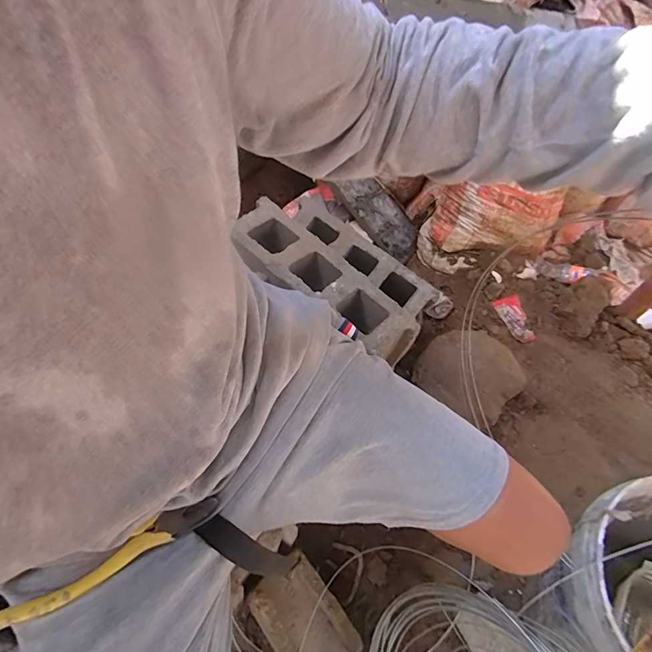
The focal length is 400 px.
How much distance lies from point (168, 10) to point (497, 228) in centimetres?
104.7

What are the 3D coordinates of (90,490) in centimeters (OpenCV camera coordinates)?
(-16.2, 11.3, 27.6)

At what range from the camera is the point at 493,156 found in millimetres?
289

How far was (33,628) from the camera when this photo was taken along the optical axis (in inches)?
12.88

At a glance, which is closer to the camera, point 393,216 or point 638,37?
point 638,37

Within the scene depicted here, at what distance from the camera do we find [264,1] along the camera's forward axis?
20.7 cm

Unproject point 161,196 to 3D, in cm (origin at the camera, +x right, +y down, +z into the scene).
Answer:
(-9.2, -7.3, 22.5)

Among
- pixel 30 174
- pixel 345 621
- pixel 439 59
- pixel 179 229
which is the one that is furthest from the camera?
pixel 345 621

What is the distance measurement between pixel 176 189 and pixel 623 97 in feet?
0.84

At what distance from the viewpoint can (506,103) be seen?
0.876 feet

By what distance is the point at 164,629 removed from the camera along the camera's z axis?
0.32 m

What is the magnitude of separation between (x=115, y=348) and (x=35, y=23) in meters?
0.17

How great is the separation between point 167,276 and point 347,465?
287 mm

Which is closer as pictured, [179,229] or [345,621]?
[179,229]

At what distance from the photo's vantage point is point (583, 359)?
1042mm

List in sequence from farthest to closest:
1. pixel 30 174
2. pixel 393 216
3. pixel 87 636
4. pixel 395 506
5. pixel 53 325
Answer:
pixel 393 216
pixel 395 506
pixel 87 636
pixel 53 325
pixel 30 174

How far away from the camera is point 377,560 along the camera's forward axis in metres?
0.81

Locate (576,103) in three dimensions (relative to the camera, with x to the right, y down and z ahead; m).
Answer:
(0.153, -0.136, 0.245)

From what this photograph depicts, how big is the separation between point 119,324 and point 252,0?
193 millimetres

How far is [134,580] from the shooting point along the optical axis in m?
0.34

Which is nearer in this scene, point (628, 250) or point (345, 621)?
point (345, 621)

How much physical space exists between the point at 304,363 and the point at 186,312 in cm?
17.1

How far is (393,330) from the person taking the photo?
27.17 inches
